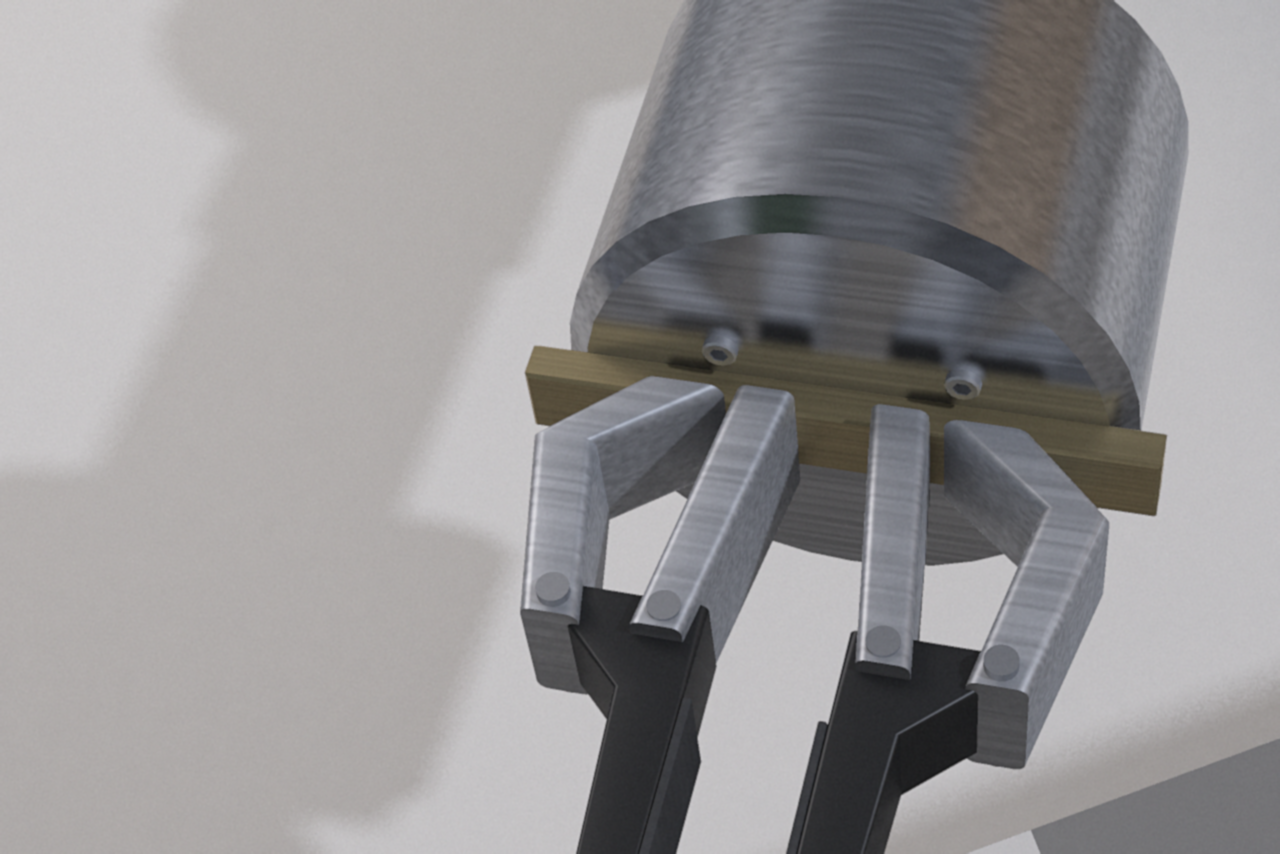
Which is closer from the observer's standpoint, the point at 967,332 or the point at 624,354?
the point at 967,332

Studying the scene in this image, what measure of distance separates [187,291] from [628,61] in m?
0.126

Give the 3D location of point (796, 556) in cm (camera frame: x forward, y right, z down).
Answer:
(53.1, 3.3, 2.8)

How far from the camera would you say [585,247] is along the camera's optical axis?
0.600 metres

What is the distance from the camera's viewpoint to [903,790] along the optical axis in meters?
0.322

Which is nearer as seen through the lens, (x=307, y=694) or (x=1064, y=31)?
(x=1064, y=31)

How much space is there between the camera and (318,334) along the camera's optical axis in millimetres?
606

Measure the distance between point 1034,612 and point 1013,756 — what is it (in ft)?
0.067

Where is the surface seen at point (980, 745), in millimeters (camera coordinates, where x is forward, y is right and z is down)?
(323, 44, 41)

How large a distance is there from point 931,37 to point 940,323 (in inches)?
1.56

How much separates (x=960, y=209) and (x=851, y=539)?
7.2 centimetres

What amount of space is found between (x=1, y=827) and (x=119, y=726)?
0.109ft

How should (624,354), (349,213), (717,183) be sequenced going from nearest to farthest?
(717,183)
(624,354)
(349,213)

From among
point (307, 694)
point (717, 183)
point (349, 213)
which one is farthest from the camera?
point (349, 213)

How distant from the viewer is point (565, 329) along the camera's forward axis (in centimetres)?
58.6

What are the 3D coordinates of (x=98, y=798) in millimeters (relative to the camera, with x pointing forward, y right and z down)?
(543, -118, 81)

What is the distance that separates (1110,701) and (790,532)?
0.451 ft

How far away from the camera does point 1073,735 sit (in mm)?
489

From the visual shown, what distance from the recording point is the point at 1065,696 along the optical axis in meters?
0.494

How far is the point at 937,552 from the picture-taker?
0.373 meters

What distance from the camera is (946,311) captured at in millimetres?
328

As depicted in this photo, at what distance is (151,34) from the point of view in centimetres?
69.0
